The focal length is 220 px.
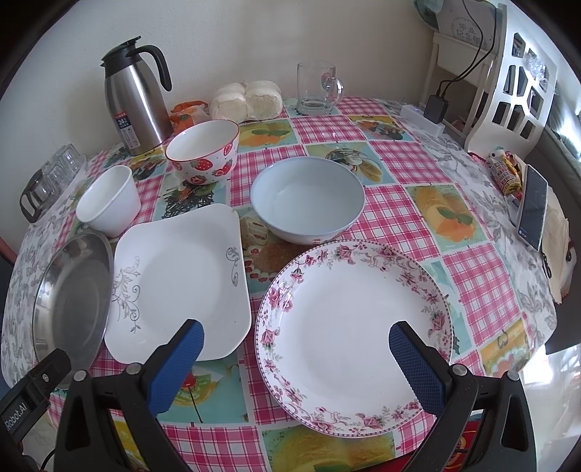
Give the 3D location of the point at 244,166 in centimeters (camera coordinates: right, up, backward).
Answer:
(-7.8, 13.9, -32.3)

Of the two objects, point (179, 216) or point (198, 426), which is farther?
point (179, 216)

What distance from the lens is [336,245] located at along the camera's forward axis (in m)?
0.214

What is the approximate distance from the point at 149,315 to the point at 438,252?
0.348 m

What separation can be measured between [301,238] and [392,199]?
0.172 meters

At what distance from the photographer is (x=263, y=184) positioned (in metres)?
0.231

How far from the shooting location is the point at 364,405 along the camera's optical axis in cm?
15.6

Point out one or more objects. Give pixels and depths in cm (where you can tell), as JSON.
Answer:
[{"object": "pale blue bowl", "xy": [307, 198], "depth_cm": 24.9}, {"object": "steel thermos jug", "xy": [135, 97], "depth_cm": 27.8}, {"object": "power strip", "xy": [419, 117], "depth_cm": 40.3}, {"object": "glass mug", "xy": [317, 89]}, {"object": "strawberry bowl", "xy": [203, 150]}, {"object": "floral round plate", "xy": [352, 333], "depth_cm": 19.3}]

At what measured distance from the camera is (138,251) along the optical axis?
22.7cm

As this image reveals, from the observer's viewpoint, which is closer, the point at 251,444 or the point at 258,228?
the point at 251,444

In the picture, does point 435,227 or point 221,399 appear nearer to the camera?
point 221,399

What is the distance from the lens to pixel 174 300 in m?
0.208

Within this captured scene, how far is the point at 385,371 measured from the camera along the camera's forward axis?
17.2 cm

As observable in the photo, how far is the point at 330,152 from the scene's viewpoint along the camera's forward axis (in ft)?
1.107

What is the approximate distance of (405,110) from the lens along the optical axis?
0.423m

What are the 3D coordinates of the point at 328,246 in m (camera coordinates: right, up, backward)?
(0.032, 0.009, -0.212)

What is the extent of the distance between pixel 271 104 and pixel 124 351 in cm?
46.9

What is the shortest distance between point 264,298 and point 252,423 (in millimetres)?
117
